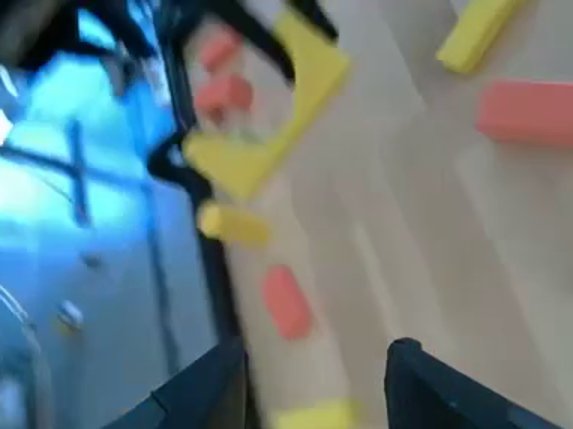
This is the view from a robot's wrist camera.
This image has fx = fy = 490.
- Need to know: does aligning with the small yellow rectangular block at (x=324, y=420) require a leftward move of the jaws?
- no
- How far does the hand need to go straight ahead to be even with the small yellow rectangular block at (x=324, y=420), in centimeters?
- 21.9 cm
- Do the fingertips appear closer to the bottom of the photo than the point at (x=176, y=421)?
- no
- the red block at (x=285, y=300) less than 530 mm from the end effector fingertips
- yes
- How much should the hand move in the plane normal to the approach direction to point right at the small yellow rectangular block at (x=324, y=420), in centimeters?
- right: 3.0 cm, down: 17.8 cm
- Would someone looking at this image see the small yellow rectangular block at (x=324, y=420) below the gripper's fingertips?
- yes
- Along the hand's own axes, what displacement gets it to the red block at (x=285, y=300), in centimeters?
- right: 0.1 cm, down: 10.9 cm, forward: 29.2 cm
